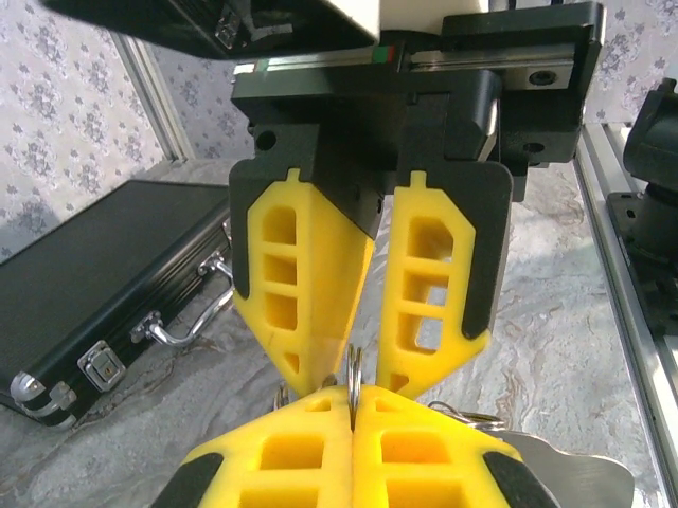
Question: hey which is further back, the spot at pixel x=566, y=307 or the spot at pixel x=456, y=236
(A) the spot at pixel x=456, y=236
(B) the spot at pixel x=566, y=307
Answer: (B) the spot at pixel x=566, y=307

Question: I want to know how far the spot at pixel x=545, y=433 is from the spot at pixel x=283, y=220.
(A) 6.9 in
(B) 4.8 in
(C) 14.3 in
(D) 9.9 in
Answer: (D) 9.9 in

Question: Find the depth of the spot at pixel x=49, y=93.
(A) 16.6 in
(B) 24.4 in
Answer: (B) 24.4 in

Question: Identify whichever of the spot at pixel x=194, y=129 and the spot at pixel x=283, y=220 lies farther from the camera.
(A) the spot at pixel x=283, y=220
(B) the spot at pixel x=194, y=129
Answer: (B) the spot at pixel x=194, y=129

Question: How do the spot at pixel x=350, y=447 and the spot at pixel x=545, y=433 compare, which is closer to the camera?
(A) the spot at pixel x=350, y=447
(B) the spot at pixel x=545, y=433
Answer: (A) the spot at pixel x=350, y=447

